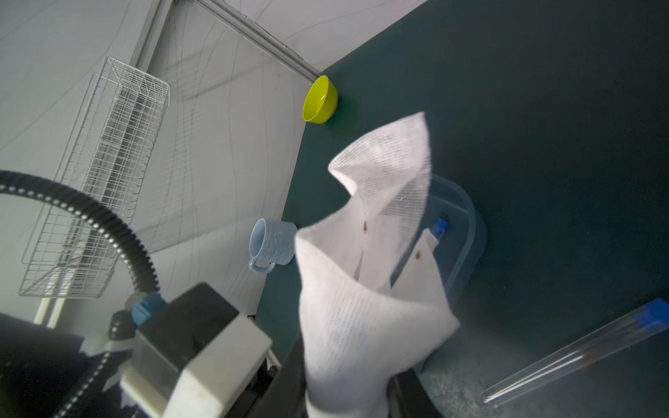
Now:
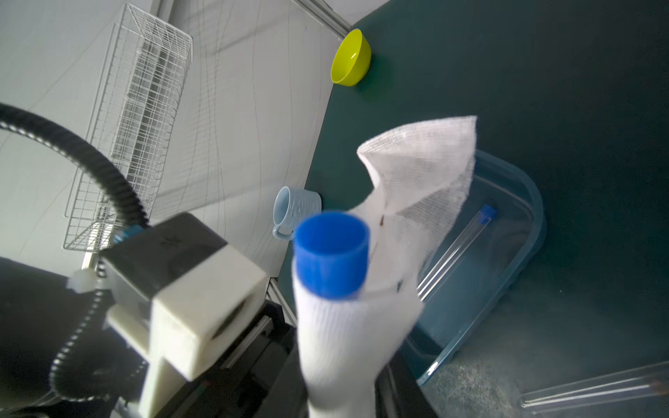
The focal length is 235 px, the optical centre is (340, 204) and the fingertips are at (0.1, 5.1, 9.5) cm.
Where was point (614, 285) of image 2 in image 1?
[542, 275]
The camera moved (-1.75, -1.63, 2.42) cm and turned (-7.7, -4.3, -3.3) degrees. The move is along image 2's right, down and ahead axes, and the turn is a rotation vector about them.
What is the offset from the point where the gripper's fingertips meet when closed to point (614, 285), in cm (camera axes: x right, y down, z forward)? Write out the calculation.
Same point in image 1: (542, 275)
Lens distortion: small
Corrected for the turn = (542, 275) rotated by (7.7, 4.3, 3.3) degrees = (563, 258)
Parallax in x = 563 - 614 = -51 px
Pixels from centre = 563 - 340 = 223 px
Depth = (focal length · move right - pixels from centre · move ahead) / parallax = (235 · (-1.75) - 223 · 2.42) / (-51) = (-411.25 - 539.66) / (-51) = -950.91 / (-51) = 18.6 cm
Right of the camera ≈ 21.8 cm
Down from the camera ≈ 6.0 cm
Offset = (right, down, depth) - fingertips = (21.8, 6.0, 18.6) - (0.1, 5.1, 9.5) = (21.7, 0.9, 9.1) cm
Between the fingers? no
